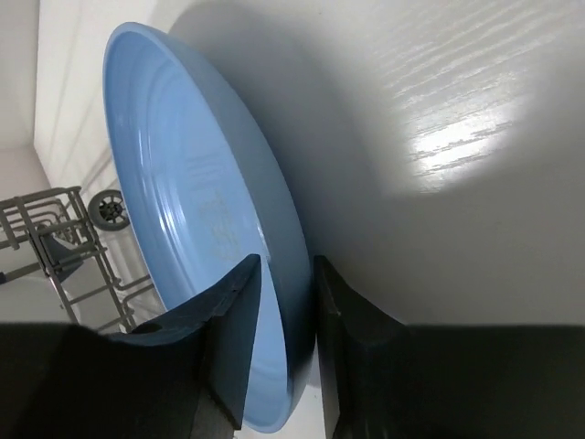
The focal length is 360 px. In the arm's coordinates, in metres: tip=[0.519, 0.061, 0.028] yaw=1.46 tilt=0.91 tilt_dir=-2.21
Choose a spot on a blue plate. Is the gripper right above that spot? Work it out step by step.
Blue plate: at (206, 191)
Spot straight below the gripper: (303, 254)
Error right in the picture ~ -0.081 m
Error up in the picture ~ 0.005 m
Picture right, in the arm's axes = (cos(yaw), sin(yaw)) = (cos(1.46), sin(1.46)) = (0.111, 0.994)
Picture up, in the arm's axes = (-sin(yaw), cos(yaw)) = (-0.994, 0.111)
Move = error right * picture right + error up * picture up = -0.081 * (0.111, 0.994) + 0.005 * (-0.994, 0.111) = (-0.014, -0.080) m
Target = tip + move = (0.519, 0.061) + (-0.014, -0.080) = (0.505, -0.019) m
Distance to move = sqrt((-0.014)**2 + (-0.080)**2) = 0.081 m
Lined up (within 0.02 m)? 0.081 >= 0.02, so no
